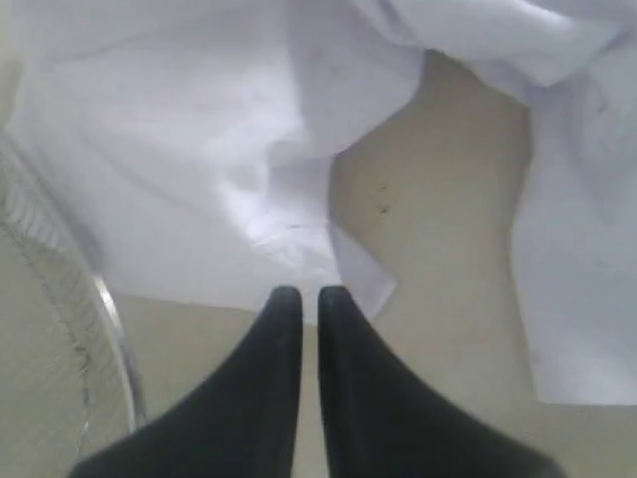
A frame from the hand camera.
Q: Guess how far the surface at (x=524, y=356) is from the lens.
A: From the look of it, the surface at (x=524, y=356) is 26.3 cm from the camera.
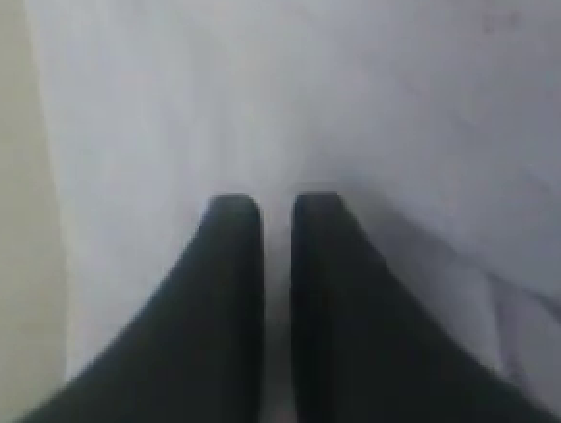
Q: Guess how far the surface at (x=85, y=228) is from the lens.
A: From the look of it, the surface at (x=85, y=228) is 14.0 cm from the camera.
